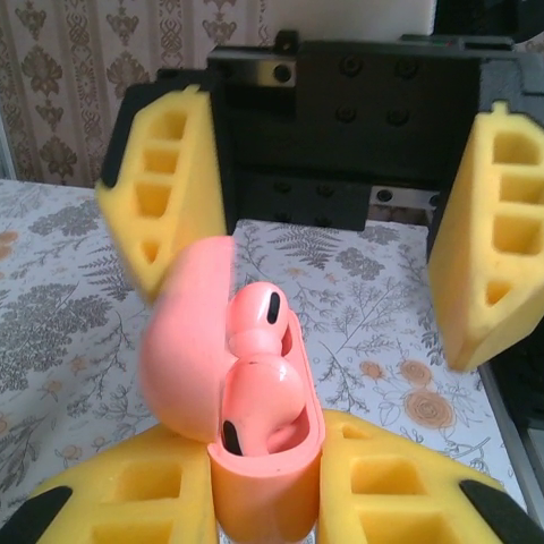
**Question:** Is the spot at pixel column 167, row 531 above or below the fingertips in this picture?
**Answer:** below

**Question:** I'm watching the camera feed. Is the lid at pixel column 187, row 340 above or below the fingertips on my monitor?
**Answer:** above

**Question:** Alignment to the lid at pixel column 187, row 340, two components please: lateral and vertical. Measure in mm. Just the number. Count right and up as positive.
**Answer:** -12, +33

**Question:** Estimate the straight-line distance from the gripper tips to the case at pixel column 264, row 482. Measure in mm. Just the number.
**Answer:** 25

